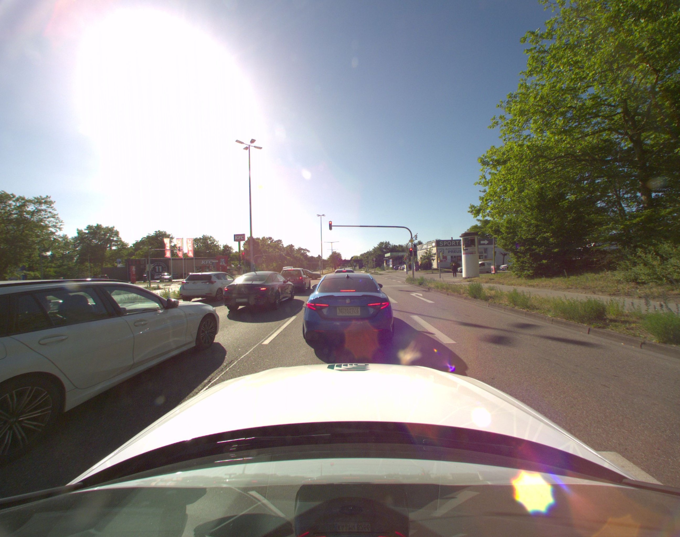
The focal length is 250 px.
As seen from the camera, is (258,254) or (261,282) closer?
(261,282)

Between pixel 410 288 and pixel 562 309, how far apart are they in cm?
1151

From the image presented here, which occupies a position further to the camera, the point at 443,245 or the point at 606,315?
the point at 443,245

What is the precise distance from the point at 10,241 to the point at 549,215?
120ft

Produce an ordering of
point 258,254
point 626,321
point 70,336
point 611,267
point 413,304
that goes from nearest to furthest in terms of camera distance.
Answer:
point 70,336 → point 626,321 → point 413,304 → point 611,267 → point 258,254

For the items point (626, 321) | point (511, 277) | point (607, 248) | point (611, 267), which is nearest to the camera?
point (626, 321)

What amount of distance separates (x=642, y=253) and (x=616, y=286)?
5.49 feet

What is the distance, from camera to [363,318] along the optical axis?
465 centimetres

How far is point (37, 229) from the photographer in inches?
847

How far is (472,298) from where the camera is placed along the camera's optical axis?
11.2m

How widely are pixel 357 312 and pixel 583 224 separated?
15.2 m

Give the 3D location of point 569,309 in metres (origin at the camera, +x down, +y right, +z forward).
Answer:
(1.05, 5.57, 6.30)

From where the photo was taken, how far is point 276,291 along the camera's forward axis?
363 inches

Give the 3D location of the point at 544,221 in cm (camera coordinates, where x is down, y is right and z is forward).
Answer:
(-240, 1061, 1350)

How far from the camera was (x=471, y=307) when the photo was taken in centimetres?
960

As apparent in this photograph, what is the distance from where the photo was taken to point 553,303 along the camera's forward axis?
6788mm

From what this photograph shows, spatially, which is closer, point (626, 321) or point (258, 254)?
point (626, 321)

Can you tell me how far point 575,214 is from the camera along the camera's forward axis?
1239 cm

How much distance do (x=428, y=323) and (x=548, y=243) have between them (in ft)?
36.8

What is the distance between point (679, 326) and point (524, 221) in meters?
10.8

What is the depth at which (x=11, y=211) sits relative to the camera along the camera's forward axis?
18.8 meters

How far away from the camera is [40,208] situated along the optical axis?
21.9 meters

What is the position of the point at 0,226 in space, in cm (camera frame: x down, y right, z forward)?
(-319, -2788, 2059)
